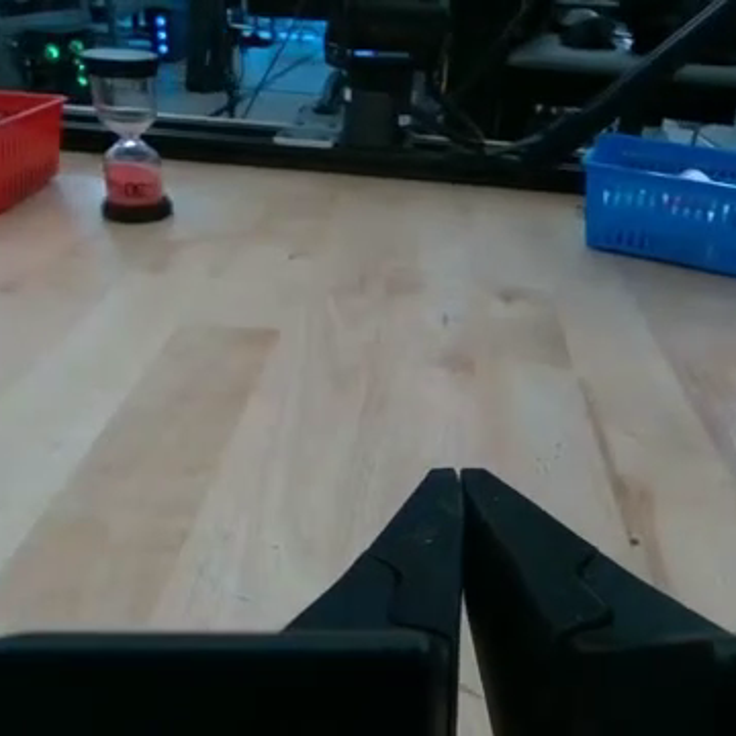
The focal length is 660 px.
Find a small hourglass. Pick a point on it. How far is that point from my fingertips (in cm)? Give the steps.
Where the fingertips would meet: at (452, 492), depth ≈ 11.0 cm
Small hourglass: at (121, 70), depth ≈ 39.2 cm
Forward = object depth - fingertip depth = 39.2 - 11.0 = 28.2 cm
Right of the fingertips ≈ -17.1 cm
Down from the fingertips ≈ -20.1 cm
Straight-line distance = sqrt(forward^2 + right^2 + down^2) = sqrt(28.2^2 + (-17.1)^2 + (-20.1)^2) = 38.6 cm
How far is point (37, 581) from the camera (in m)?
0.186
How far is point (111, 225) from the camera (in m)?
0.424
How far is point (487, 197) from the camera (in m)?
0.535
